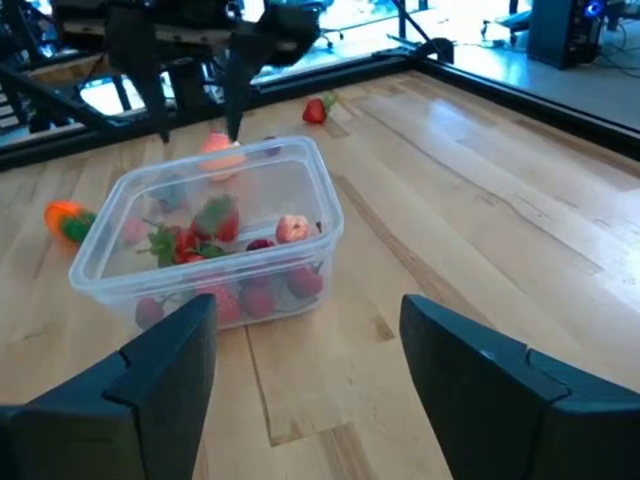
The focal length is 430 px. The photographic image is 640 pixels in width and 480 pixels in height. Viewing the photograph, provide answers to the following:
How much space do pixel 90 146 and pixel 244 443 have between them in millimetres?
603

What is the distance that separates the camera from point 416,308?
100mm

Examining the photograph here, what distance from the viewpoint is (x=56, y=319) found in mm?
320

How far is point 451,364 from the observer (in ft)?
0.281

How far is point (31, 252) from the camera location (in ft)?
1.354

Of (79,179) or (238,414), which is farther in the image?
(79,179)

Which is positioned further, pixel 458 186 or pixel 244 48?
pixel 458 186

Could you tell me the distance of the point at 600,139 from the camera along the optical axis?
1.404ft

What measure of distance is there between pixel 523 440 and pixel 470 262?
0.850ft

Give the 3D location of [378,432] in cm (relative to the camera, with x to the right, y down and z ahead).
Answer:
(2.8, 9.5, 21.6)

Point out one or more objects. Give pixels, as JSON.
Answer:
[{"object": "tupperware", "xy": [210, 247]}]

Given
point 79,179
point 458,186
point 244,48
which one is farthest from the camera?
point 79,179

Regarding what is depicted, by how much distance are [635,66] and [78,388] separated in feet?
12.658

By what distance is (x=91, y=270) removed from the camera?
0.250 metres

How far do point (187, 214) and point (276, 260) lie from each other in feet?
0.569

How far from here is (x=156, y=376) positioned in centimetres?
6.3

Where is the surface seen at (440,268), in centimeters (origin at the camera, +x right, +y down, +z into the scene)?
(8.4, 2.0, 31.4)

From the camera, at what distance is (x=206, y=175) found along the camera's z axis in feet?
1.201
